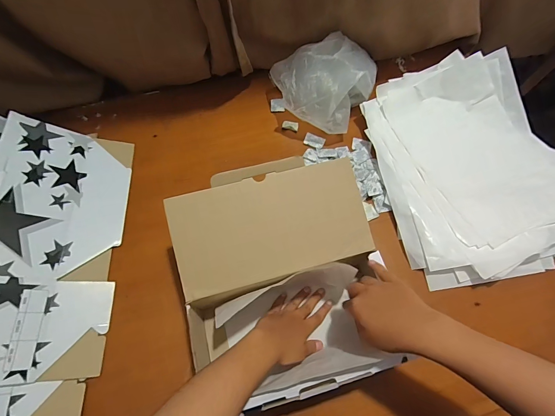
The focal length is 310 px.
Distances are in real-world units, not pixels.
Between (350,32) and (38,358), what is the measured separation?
2.522 ft

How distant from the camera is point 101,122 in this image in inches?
25.67

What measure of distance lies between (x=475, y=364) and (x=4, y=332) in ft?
1.944

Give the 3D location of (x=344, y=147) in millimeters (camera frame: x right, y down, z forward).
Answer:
(139, -124, 639)

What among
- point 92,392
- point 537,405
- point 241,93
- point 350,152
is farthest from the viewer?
point 241,93

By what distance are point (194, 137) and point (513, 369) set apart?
0.615m

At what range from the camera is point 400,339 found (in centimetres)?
33.8

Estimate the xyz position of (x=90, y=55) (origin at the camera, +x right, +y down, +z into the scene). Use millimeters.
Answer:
(-341, -279, 567)

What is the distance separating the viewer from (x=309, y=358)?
45.0 centimetres

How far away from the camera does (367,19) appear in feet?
1.942

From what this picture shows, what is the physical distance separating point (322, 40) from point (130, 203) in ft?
1.612

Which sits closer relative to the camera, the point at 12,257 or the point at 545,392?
the point at 545,392

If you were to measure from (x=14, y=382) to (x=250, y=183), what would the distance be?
42.4 centimetres

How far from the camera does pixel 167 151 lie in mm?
633

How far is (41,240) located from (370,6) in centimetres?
69.2

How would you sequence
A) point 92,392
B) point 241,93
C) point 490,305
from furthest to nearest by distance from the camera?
1. point 241,93
2. point 490,305
3. point 92,392

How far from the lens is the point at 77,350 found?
18.66 inches

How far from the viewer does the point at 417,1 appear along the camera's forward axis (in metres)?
0.574

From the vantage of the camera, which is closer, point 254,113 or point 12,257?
point 12,257

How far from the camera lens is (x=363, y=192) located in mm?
580

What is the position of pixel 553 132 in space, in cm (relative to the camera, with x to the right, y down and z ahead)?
(125.5, -34.4, 141.4)

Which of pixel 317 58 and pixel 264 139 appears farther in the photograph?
pixel 264 139

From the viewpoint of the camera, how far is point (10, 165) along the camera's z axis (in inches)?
19.78
